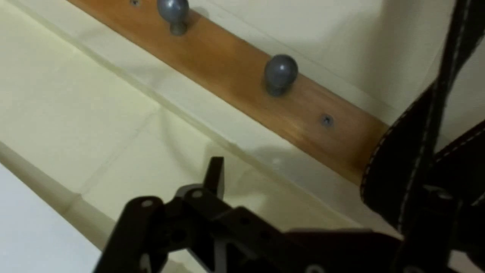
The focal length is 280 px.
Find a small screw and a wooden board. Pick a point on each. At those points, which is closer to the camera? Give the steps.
Small screw: at (147, 203), depth: about 10.6 cm
Wooden board: at (207, 54), depth: about 19.4 cm
Compare the depths: 10.6 < 19.4
Closer: small screw
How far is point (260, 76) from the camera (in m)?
0.19
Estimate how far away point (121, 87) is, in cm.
22.0
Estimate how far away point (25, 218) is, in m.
0.17
